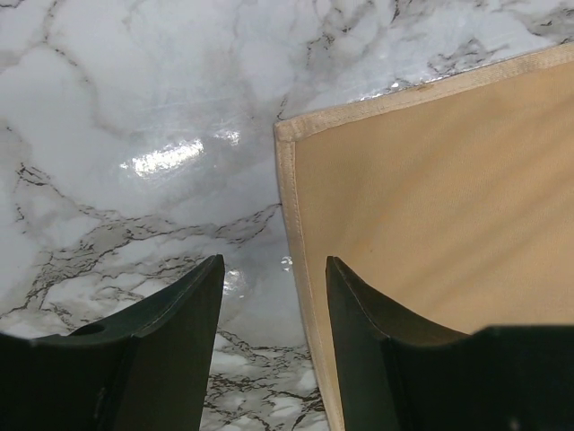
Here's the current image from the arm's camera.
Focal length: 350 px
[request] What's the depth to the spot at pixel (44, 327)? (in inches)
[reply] approx. 7.1 inches
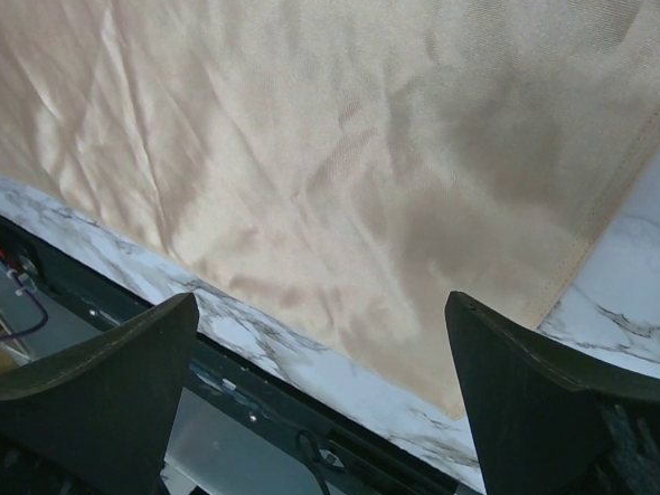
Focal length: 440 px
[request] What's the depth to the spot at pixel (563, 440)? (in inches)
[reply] approx. 2.8 inches
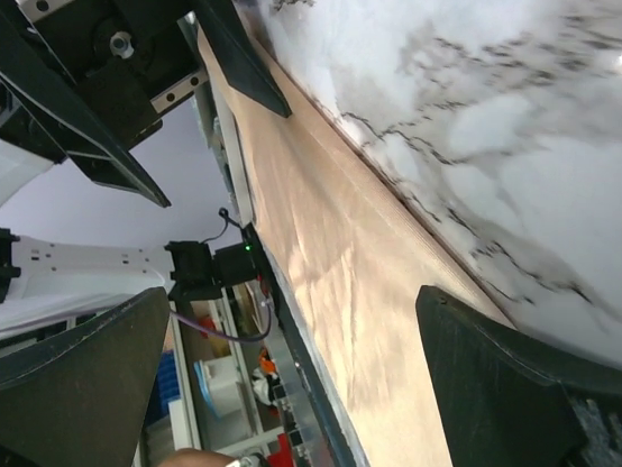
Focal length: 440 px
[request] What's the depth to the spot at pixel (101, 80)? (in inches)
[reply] approx. 10.3 inches
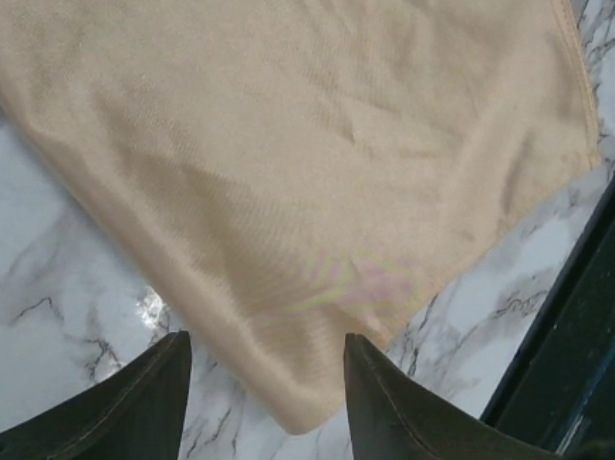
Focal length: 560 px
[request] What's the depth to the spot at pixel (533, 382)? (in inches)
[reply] approx. 13.5 inches
